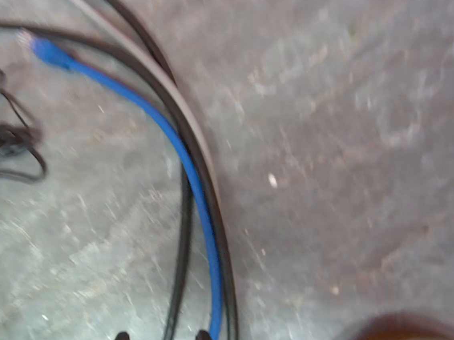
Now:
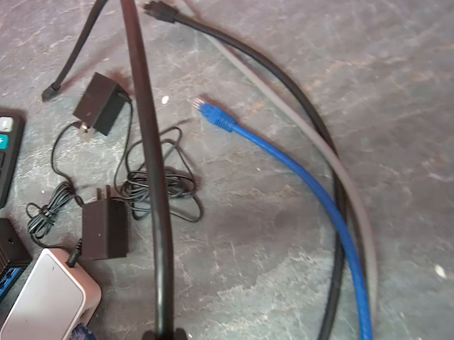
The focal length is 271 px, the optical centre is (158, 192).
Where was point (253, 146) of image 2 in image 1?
[93, 82]
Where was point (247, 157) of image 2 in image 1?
[88, 98]
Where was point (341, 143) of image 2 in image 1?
[177, 67]
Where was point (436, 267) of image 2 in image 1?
[270, 176]
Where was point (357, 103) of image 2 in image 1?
[188, 24]
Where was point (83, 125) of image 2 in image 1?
out of view
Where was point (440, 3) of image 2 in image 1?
out of view
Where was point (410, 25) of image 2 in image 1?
out of view
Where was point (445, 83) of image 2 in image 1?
out of view
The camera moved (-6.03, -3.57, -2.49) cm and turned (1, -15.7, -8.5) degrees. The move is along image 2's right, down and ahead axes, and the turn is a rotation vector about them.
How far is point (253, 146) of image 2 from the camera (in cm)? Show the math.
Same point in image 1: (93, 82)
Lens distortion: small, but non-square pixels can throw off triangulation
Depth ≈ 22.3 cm
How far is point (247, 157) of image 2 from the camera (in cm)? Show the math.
Same point in image 1: (88, 98)
Lens distortion: small, but non-square pixels can throw off triangulation
Depth ≈ 22.3 cm
